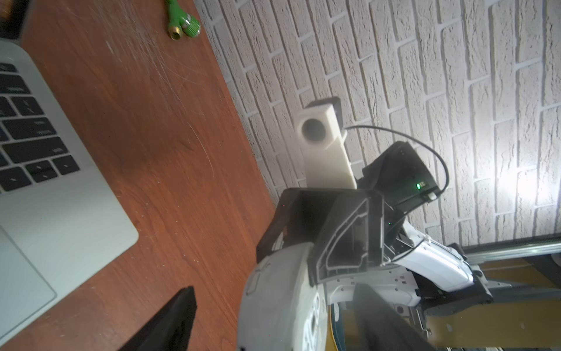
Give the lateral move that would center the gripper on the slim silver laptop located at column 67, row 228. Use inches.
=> left 8.0 in
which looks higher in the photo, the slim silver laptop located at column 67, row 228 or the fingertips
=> the slim silver laptop located at column 67, row 228
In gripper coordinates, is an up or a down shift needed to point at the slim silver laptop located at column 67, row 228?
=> down
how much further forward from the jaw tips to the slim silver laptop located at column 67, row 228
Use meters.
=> 0.088 m
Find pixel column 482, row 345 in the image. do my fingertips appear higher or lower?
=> higher
